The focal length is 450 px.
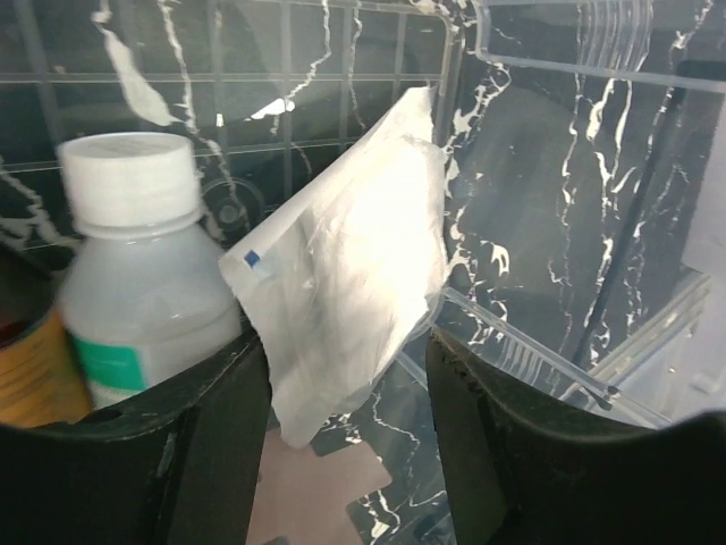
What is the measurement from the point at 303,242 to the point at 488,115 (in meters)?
0.116

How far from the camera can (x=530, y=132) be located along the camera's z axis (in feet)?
0.706

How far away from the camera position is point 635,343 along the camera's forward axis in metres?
0.431

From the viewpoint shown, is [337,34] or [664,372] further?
[664,372]

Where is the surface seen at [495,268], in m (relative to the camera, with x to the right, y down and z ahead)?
(0.079, -0.004, 0.250)

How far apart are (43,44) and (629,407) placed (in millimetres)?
607

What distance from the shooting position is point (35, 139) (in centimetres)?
11.5

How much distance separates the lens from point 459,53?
173 mm

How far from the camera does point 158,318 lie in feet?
0.359

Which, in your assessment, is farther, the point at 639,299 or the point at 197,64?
the point at 639,299

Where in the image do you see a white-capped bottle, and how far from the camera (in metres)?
[142,273], 0.106 metres

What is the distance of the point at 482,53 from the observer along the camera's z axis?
178 mm

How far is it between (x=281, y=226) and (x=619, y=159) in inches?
9.50

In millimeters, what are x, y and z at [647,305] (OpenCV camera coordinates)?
(268, 28, 404)

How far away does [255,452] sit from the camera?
4.72 inches

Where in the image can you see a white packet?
(352, 250)

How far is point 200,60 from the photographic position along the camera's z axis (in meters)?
0.127

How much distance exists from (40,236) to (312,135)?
8.9 cm

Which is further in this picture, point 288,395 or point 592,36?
point 592,36

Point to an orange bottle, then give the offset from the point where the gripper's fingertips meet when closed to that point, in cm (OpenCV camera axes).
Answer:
[34, 385], offset (-7.4, 0.7, -4.6)
